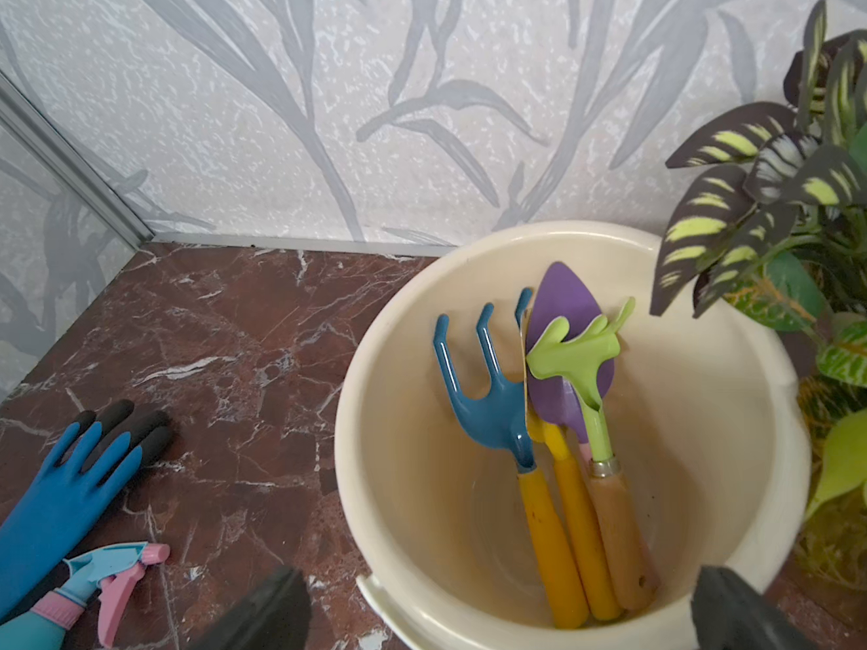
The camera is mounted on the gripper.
Ignoring sideways offset, the purple trowel seen at [563, 297] is ahead of the fingertips along the gripper's pointing direction by 20.2 cm.
Measured sideways from the fingers, the position of the bucket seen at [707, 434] is 11.9 cm to the right.
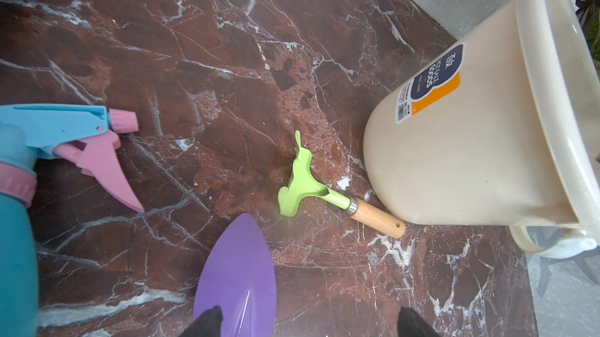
Ignoring sideways offset, the bucket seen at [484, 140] is ahead of the fingertips along the gripper's pointing direction by 10.3 cm.
Measured sideways from the fingers, the position of the bucket is 13.1 cm to the right.
